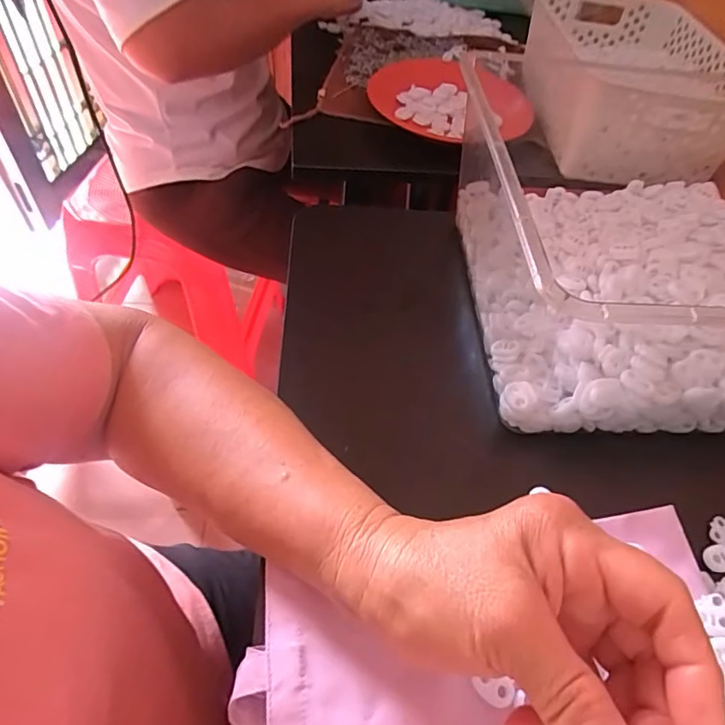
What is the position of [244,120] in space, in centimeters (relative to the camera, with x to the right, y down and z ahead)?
(-17.5, -36.4, 78.4)

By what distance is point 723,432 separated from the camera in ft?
1.172

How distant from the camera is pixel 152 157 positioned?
76.9cm

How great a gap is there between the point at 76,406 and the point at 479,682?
249mm

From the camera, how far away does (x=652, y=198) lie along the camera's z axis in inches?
18.67

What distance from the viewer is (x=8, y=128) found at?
1201 mm

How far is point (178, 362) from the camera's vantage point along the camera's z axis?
312 mm

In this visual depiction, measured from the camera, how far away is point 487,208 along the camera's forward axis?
0.467m

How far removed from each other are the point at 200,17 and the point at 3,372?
1.612 feet

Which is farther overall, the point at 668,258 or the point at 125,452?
the point at 668,258

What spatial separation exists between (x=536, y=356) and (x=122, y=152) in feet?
2.313

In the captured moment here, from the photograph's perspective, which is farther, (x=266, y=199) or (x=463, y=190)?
(x=266, y=199)

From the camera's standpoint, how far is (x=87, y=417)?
29.8cm

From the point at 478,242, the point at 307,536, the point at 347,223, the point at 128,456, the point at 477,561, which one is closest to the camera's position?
the point at 477,561

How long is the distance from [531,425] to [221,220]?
65.1cm

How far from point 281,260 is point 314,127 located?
10.25 inches

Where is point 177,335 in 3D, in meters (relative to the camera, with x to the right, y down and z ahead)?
(-0.116, -0.017, 0.334)

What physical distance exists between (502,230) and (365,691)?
1.197ft

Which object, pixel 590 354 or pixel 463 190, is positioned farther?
pixel 463 190

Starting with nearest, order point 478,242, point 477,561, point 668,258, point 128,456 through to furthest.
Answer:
point 477,561, point 128,456, point 668,258, point 478,242

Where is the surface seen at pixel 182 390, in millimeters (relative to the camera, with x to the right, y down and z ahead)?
(-100, 15, 295)

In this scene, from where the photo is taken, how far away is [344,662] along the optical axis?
0.805ft

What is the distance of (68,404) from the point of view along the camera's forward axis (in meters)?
0.273
